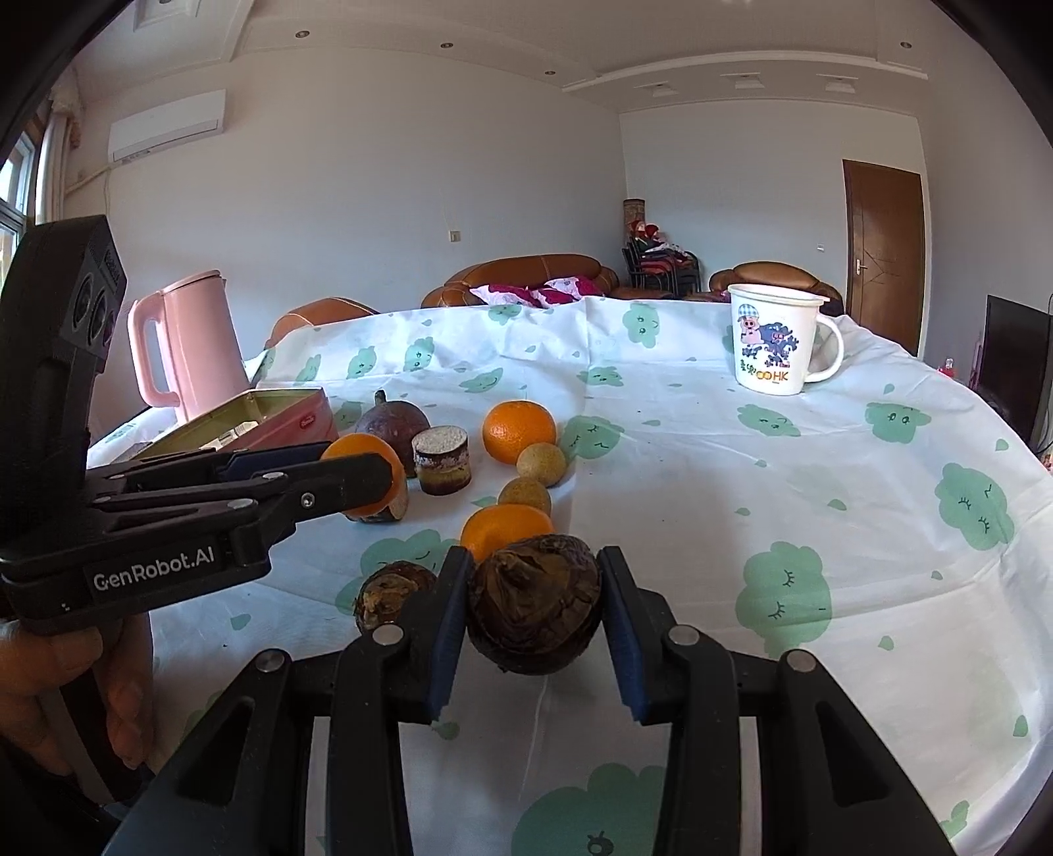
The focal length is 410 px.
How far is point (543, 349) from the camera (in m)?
0.470
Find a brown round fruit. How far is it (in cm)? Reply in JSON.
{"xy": [535, 592], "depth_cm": 9.7}
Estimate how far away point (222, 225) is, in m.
1.603
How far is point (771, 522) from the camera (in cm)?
17.9
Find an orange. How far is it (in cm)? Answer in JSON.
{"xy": [513, 426], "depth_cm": 24.5}
